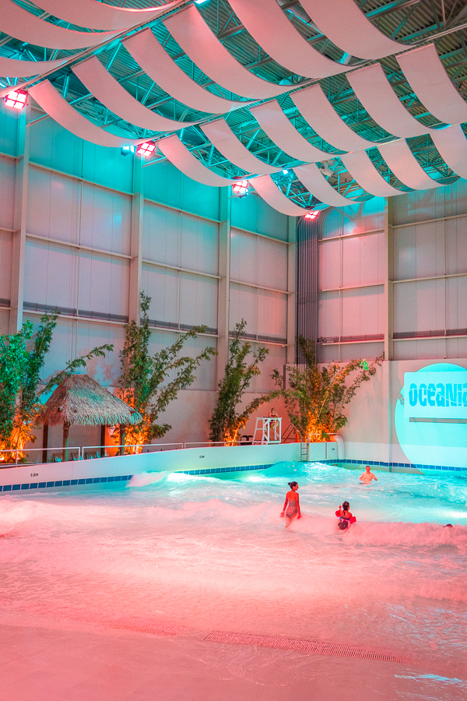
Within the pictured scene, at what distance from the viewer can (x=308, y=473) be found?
18.3m

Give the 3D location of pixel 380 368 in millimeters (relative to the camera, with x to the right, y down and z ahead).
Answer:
(4917, 610, 19891)

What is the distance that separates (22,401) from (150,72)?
787 cm

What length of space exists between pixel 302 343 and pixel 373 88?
11.6 metres

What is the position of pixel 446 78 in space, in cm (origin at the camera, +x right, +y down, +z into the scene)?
(388, -496, 1088)

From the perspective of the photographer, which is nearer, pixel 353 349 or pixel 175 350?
pixel 175 350

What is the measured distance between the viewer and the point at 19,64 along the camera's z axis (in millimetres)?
10930

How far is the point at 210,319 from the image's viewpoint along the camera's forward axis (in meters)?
20.5

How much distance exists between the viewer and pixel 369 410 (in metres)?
20.1

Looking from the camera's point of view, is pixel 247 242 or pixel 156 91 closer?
pixel 156 91

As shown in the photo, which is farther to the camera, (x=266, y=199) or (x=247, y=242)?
(x=247, y=242)

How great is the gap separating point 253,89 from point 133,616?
9620 millimetres

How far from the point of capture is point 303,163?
16.7 metres

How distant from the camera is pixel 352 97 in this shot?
14547 millimetres

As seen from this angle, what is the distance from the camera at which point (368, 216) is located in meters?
21.3

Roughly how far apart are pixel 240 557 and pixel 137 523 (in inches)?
108

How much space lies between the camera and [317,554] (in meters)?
8.31

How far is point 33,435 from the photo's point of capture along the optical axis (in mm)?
14523

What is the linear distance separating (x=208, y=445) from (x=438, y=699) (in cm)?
1601

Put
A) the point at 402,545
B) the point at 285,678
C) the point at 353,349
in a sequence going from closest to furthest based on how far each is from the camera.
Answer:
1. the point at 285,678
2. the point at 402,545
3. the point at 353,349

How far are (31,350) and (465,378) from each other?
12469 mm

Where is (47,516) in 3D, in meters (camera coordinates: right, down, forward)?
(-3.15, 2.81, 10.09)

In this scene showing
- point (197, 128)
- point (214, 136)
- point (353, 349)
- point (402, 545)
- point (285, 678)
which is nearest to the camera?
point (285, 678)
